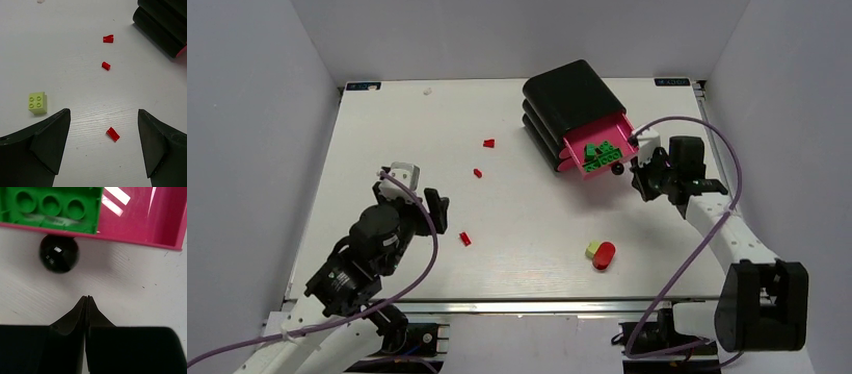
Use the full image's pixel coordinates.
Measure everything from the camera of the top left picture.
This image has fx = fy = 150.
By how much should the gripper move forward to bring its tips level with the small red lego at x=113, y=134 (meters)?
0.076 m.
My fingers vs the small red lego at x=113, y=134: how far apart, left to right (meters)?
0.015 m right.
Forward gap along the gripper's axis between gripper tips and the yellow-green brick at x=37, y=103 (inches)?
4.8 in.
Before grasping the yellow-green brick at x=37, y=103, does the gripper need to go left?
Yes.
